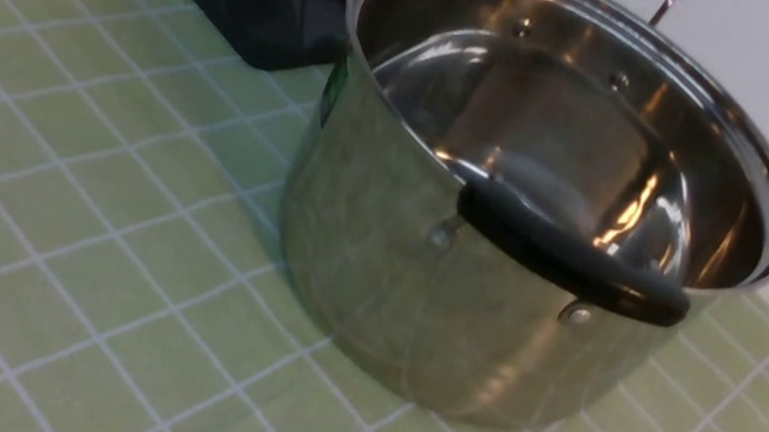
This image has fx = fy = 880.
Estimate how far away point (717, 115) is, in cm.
46.7
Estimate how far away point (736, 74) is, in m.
0.599
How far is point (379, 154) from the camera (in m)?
0.354
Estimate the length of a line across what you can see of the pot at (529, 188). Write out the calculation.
Real size ~ 24.7 cm
Edge pixels: (290, 268), (711, 78)
Apparent size = sqrt((711 - 290)**2 + (268 - 78)**2) = 462 px
